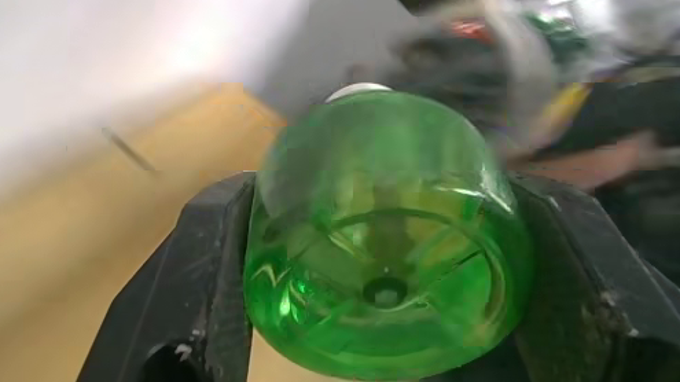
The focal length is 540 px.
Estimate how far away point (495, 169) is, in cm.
8.0
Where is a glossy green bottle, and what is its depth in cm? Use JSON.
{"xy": [375, 238], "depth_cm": 7.2}
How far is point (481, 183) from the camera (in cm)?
7.2
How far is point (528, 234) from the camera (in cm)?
7.5
